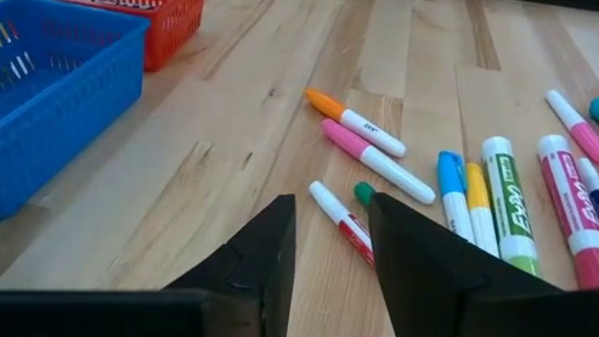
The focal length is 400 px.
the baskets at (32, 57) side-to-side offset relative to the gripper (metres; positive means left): 0.21
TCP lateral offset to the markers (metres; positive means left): -0.10
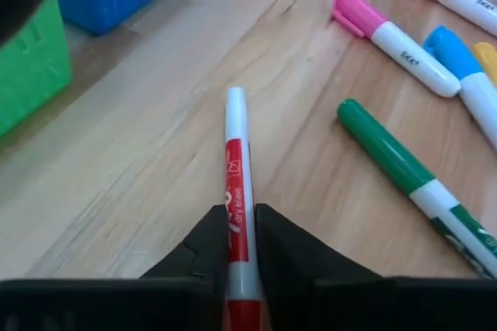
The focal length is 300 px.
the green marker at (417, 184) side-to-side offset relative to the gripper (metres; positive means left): -0.06
